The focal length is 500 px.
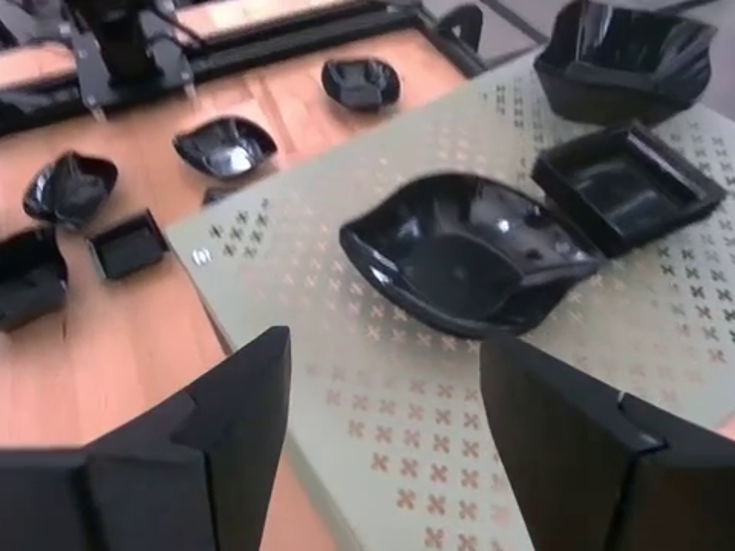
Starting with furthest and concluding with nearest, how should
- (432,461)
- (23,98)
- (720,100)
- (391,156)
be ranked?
(720,100)
(23,98)
(391,156)
(432,461)

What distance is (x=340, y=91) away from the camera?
0.55m

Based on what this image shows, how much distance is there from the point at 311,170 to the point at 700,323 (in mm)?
209

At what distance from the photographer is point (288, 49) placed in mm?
619

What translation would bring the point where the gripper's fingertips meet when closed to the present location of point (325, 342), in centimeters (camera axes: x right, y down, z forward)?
(-2.4, 1.2, 11.4)

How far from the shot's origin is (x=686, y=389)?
215 millimetres

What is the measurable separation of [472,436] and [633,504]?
0.14 meters

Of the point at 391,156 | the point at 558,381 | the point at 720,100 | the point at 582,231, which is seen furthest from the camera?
the point at 720,100

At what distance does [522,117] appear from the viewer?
312 mm

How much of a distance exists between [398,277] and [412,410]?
0.184 ft

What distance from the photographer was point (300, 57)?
630 millimetres

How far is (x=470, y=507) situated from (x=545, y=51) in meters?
0.26

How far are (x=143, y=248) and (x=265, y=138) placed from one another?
164 mm

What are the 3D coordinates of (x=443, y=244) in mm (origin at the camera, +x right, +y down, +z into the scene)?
(34, -14, 231)

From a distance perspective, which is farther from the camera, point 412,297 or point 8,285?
point 8,285

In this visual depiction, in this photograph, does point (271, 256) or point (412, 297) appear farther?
point (271, 256)

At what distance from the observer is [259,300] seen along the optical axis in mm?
236

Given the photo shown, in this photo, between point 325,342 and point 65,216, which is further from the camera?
point 65,216

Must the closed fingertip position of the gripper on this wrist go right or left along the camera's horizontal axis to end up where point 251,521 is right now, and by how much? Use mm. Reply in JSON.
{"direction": "left", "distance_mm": 23}

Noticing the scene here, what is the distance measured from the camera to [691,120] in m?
0.32

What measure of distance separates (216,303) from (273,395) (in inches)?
6.35

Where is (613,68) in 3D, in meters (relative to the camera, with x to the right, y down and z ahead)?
(0.145, -0.123, 0.301)

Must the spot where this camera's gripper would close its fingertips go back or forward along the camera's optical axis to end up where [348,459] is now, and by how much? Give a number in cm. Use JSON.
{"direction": "forward", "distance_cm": 8.4}

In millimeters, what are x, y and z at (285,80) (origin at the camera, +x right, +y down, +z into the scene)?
(-100, -237, 599)

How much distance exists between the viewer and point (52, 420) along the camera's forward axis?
35.3 cm

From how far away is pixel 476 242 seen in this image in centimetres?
23.2

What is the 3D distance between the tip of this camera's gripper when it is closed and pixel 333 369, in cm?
11.0
